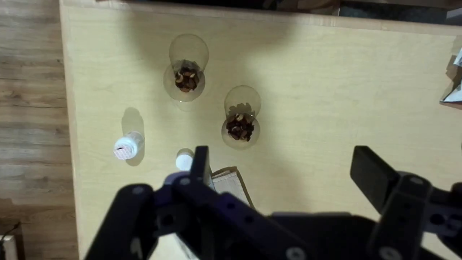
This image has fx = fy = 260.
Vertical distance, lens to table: 25.2 inches
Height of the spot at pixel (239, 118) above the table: 1.1 inches
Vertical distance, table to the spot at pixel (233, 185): 0.9 inches
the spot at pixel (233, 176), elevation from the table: 0.7 inches
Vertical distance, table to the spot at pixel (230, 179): 0.8 inches
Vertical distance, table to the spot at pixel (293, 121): 0.0 inches
